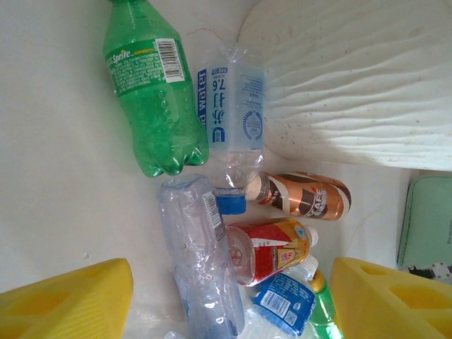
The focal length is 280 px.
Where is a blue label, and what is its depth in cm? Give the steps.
Pixel: (286, 303)
Edges: (261, 288), (309, 317)
Size in the image = √((309 − 261)² + (317 − 288)²) = 56 px
Physical size ≈ 6.0 cm
Distance = focal length × physical size / size in the image = 280 × 6.0 / 56 = 30.0 cm
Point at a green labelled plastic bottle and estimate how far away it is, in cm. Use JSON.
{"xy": [143, 51], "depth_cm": 19.2}
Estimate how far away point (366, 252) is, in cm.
53.2
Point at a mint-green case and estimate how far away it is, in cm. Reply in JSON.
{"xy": [426, 239], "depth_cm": 60.2}
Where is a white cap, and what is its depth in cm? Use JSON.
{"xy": [314, 236], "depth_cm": 34.8}
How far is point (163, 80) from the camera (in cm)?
19.9
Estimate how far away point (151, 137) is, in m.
0.211
